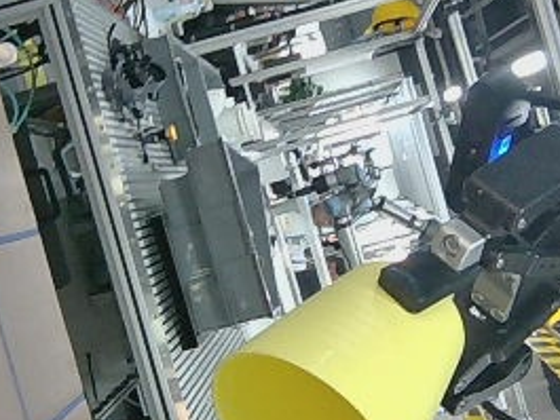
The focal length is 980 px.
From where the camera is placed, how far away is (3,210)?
1270mm

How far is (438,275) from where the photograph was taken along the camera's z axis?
1.393 feet

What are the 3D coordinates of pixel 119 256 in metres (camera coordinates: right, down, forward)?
(-0.315, 0.091, 1.943)

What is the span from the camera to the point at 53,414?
4.147 ft

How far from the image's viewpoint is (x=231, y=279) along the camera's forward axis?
209.4cm

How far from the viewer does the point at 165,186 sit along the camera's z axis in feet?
6.980

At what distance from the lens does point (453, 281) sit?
424 mm

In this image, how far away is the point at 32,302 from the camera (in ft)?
4.232

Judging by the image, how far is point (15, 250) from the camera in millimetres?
1279

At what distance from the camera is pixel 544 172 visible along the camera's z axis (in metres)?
0.442

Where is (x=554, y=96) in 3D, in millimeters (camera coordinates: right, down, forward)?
(148, -61, 521)

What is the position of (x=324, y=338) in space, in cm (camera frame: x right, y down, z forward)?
(1.8, 5.3, 40.5)

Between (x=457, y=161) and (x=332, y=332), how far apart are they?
0.165 meters
